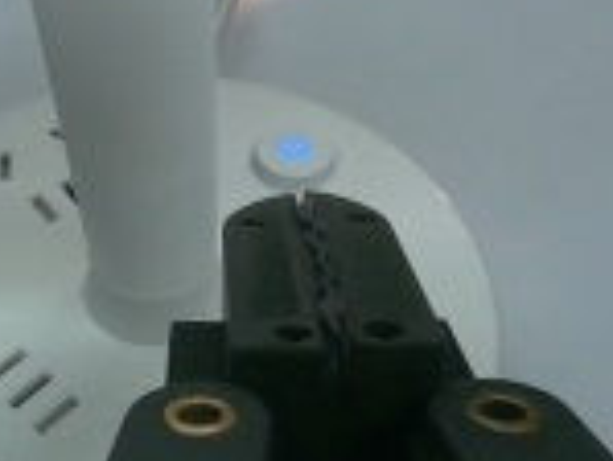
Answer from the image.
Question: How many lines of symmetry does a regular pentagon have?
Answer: A regular pentagon has five lines of symmetry.

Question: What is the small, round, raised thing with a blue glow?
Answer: A button, probably for power

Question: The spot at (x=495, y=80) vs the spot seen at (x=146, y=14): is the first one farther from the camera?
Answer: Yes

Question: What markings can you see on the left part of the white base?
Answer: It has groups of short, dark slots.

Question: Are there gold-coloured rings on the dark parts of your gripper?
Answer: Yes, two of them

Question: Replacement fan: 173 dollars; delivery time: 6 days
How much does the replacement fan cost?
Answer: 173 dollars

